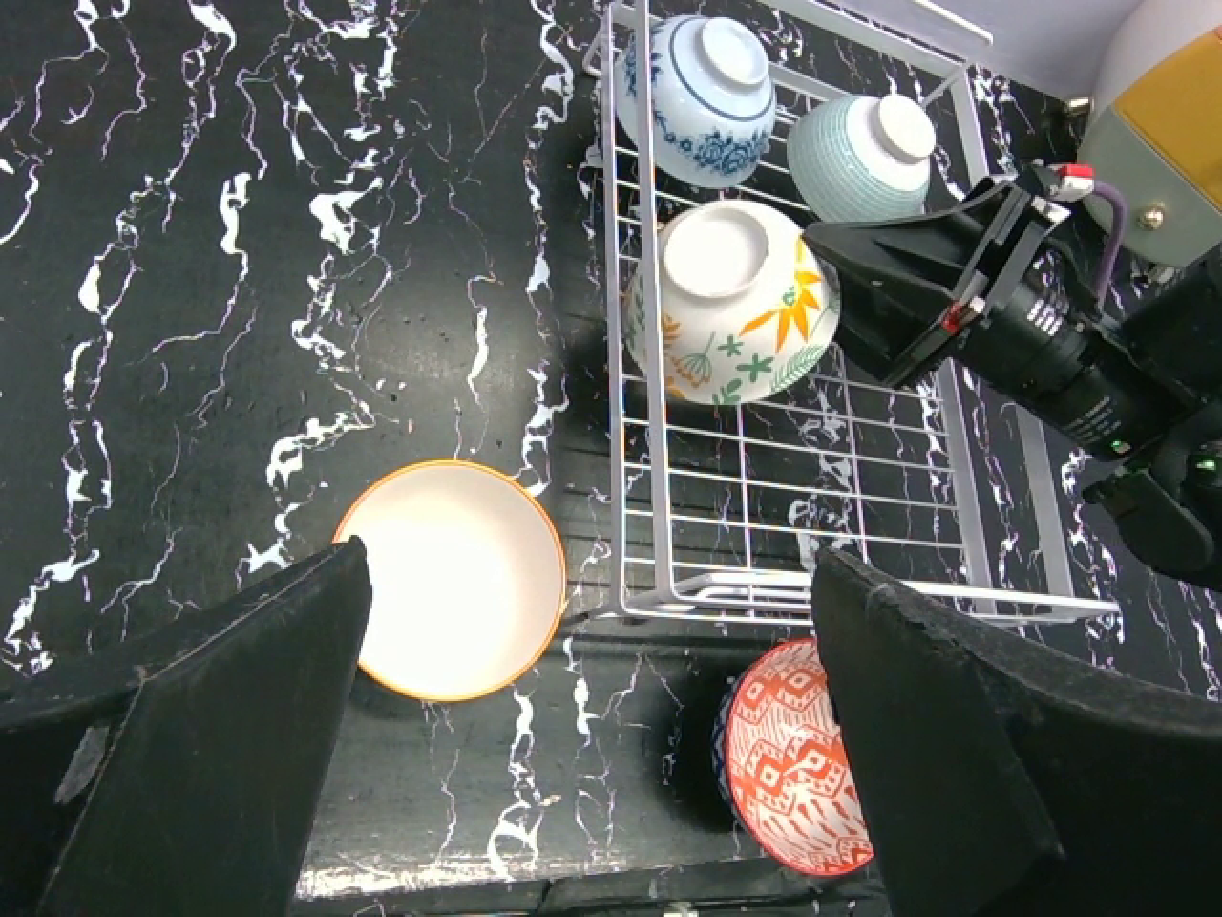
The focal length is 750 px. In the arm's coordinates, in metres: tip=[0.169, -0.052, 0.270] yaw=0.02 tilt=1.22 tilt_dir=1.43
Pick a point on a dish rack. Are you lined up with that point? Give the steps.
Dish rack: at (728, 495)
Where the gripper would land if lowered straight down: (401, 641)
Offset right in the image ≈ 0.205 m
Offset up in the image ≈ 0.103 m
Image right, in the arm's axes = (cos(yaw), sin(yaw)) = (cos(0.02), sin(0.02)) = (1.000, 0.020)
Image up, in the arm's axes = (-sin(yaw), cos(yaw)) = (-0.020, 1.000)
Move = offset right × image right + offset up × image up = 0.205 × (1.000, 0.020) + 0.103 × (-0.020, 1.000) = (0.203, 0.107) m
Goal = tip + move = (0.169, -0.052) + (0.203, 0.107) = (0.372, 0.055) m
Distance to move = √(0.203² + 0.107²) = 0.229 m
Lined up (within 0.02 m)? 0.229 ≥ 0.02, so no
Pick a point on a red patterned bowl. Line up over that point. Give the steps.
Red patterned bowl: at (787, 765)
Where the gripper would land if lowered straight down: (401, 641)
Offset right in the image ≈ 0.231 m
Offset up in the image ≈ -0.059 m
Image right, in the arm's axes = (cos(yaw), sin(yaw)) = (cos(0.02), sin(0.02)) = (1.000, 0.020)
Image up, in the arm's axes = (-sin(yaw), cos(yaw)) = (-0.020, 1.000)
Move = offset right × image right + offset up × image up = 0.231 × (1.000, 0.020) + (-0.059) × (-0.020, 1.000) = (0.232, -0.054) m
Goal = tip + move = (0.169, -0.052) + (0.232, -0.054) = (0.401, -0.106) m
Distance to move = √(0.232² + (-0.054)²) = 0.238 m
Lined up before the move (within 0.02 m)? 0.238 ≥ 0.02, so no
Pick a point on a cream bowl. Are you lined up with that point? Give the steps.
Cream bowl: at (464, 553)
Where the gripper would land if lowered straight down: (401, 641)
Offset right in the image ≈ 0.032 m
Offset up in the image ≈ 0.047 m
Image right, in the arm's axes = (cos(yaw), sin(yaw)) = (cos(0.02), sin(0.02)) = (1.000, 0.020)
Image up, in the arm's axes = (-sin(yaw), cos(yaw)) = (-0.020, 1.000)
Move = offset right × image right + offset up × image up = 0.032 × (1.000, 0.020) + 0.047 × (-0.020, 1.000) = (0.031, 0.048) m
Goal = tip + move = (0.169, -0.052) + (0.031, 0.048) = (0.200, -0.004) m
Distance to move = √(0.031² + 0.048²) = 0.057 m
Lined up (within 0.02 m)? 0.057 ≥ 0.02, so no
